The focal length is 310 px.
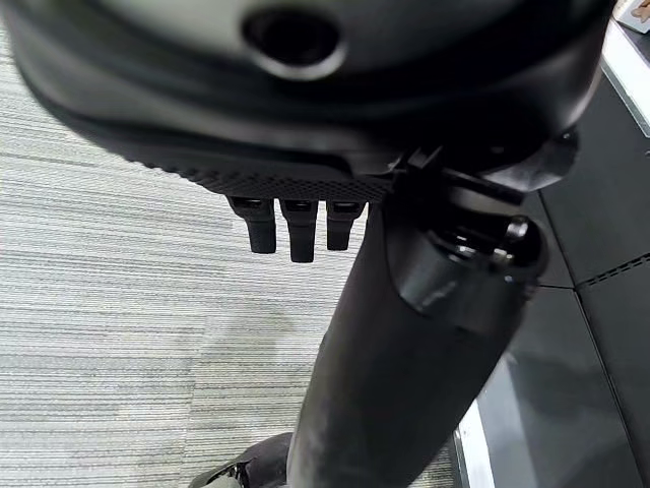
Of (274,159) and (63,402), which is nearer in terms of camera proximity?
(274,159)

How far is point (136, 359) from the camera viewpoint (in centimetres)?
54.6

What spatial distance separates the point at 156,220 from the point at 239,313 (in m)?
0.272

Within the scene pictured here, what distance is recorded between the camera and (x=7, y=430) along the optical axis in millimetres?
469

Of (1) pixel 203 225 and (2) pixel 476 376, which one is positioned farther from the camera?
(1) pixel 203 225

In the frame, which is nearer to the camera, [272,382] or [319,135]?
[319,135]

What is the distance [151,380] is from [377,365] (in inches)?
23.19

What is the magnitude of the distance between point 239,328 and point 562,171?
604 millimetres

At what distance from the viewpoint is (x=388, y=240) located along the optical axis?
8.1 cm

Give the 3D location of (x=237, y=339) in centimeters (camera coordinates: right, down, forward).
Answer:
(-19.6, 15.9, 58.9)

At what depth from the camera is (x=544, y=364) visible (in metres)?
0.547

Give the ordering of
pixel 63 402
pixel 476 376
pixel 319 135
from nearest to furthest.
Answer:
1. pixel 319 135
2. pixel 476 376
3. pixel 63 402

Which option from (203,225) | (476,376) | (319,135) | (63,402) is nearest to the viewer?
(319,135)

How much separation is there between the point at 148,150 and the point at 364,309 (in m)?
0.064

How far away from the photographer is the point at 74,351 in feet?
1.735

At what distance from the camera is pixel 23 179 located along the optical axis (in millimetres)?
636

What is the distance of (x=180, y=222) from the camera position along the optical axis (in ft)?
2.187

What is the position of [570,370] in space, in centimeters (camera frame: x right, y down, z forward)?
(41.4, 20.6, 55.2)

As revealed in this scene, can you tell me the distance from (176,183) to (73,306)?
31.6 centimetres

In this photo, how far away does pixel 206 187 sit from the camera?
84 mm

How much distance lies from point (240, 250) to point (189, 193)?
0.183 m

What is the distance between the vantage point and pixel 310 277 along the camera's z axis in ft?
2.218

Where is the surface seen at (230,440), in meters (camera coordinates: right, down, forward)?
(-0.189, 0.318, 0.530)
